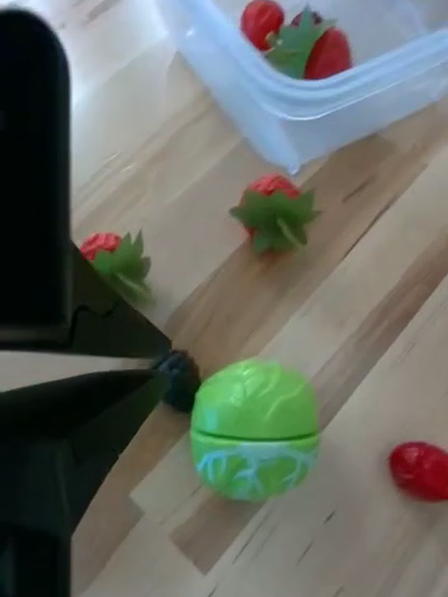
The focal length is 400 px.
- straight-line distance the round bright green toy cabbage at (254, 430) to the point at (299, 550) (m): 0.067
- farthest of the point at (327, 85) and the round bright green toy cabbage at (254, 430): point at (327, 85)
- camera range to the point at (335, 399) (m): 0.182
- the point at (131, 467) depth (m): 0.167
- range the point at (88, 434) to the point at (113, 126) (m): 0.219
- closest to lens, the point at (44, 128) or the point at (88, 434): point at (44, 128)
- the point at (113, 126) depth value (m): 0.240
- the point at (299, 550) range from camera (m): 0.157
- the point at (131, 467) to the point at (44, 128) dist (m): 0.160
